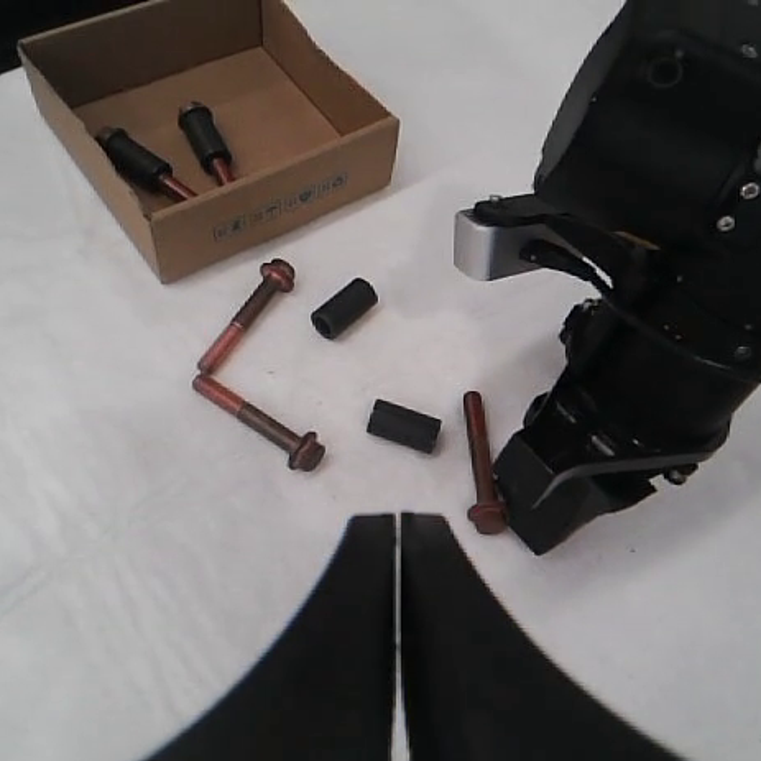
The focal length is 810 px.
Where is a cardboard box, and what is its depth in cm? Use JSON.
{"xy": [94, 89], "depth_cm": 49.3}
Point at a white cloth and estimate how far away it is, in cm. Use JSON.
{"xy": [86, 546], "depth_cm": 35.9}
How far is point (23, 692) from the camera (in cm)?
32.6
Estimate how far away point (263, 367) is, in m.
0.418
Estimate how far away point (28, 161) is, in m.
0.470
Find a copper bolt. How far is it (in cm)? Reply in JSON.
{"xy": [276, 272], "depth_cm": 43.4}
